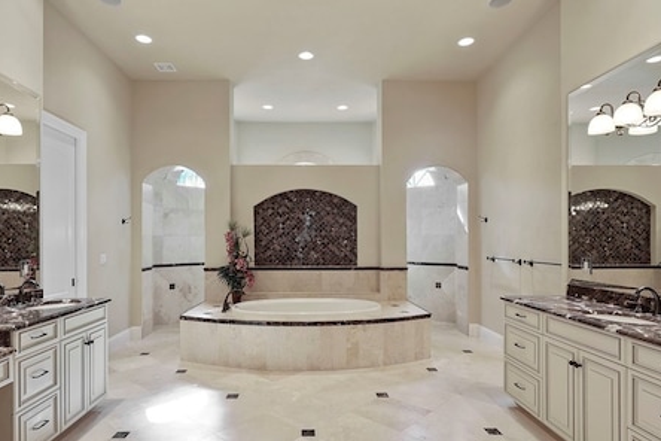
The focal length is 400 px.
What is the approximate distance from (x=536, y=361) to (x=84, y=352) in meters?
3.23

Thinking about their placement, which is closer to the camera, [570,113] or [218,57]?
[570,113]

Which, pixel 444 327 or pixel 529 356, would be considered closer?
pixel 529 356

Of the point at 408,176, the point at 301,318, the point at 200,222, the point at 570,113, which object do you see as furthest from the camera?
the point at 200,222

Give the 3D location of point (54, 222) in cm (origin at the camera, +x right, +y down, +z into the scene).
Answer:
(-256, 2, 353)

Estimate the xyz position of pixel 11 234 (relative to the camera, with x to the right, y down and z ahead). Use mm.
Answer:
(-2299, 104, 2717)

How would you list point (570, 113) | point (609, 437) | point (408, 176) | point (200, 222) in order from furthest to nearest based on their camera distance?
point (200, 222)
point (408, 176)
point (570, 113)
point (609, 437)

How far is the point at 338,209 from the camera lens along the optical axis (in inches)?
230

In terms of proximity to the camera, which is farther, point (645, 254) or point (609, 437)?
point (645, 254)

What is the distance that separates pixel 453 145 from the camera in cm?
571

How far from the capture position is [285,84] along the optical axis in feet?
18.8

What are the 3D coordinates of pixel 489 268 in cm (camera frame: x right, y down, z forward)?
(203, 64, 525)

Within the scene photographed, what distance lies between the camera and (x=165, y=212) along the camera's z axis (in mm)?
6189

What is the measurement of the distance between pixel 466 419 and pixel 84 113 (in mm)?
4624

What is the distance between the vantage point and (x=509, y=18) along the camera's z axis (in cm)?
423

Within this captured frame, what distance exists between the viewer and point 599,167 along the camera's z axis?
10.2 ft

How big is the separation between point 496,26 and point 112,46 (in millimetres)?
4226

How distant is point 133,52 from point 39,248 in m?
2.73

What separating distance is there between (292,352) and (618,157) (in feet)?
10.4

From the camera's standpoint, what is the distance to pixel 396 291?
18.2 ft

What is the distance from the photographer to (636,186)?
9.07 ft

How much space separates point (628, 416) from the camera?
2.07 metres

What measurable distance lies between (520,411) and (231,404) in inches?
89.4
